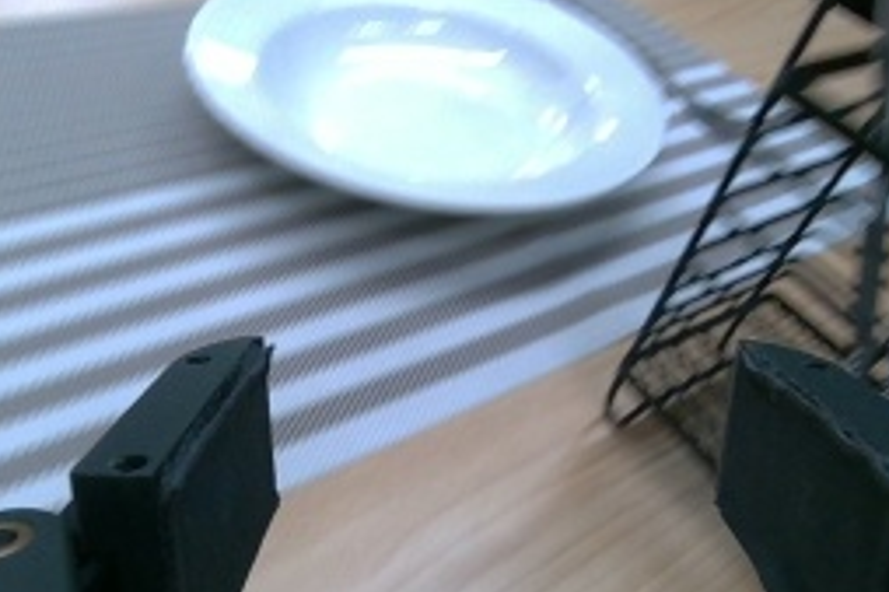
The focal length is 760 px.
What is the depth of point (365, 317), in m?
0.277
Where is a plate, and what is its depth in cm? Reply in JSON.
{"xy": [439, 96], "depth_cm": 37.1}
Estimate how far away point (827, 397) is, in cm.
8.7
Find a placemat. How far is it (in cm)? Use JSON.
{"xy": [103, 239], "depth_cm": 28.0}
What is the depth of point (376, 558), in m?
0.217
